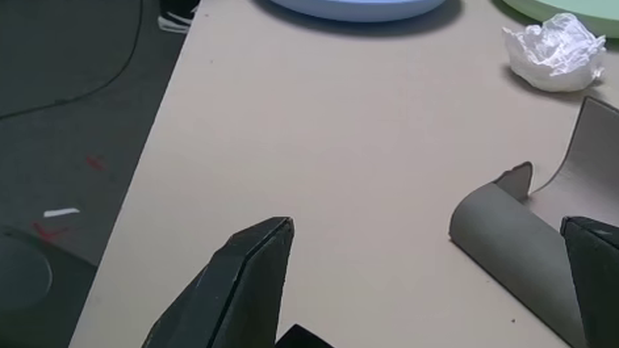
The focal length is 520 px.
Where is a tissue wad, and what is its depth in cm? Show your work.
Location: (555, 54)
Endpoints: (510, 65), (603, 43)
Apparent size = √((603 − 510)² + (65 − 43)²) = 96 px
Actual size ≈ 6.1 cm
Depth = focal length × actual size / apparent size = 520 × 6.1 / 96 = 33.0 cm
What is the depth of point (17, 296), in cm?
34.4
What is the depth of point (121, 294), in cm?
19.9
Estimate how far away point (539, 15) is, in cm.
43.3
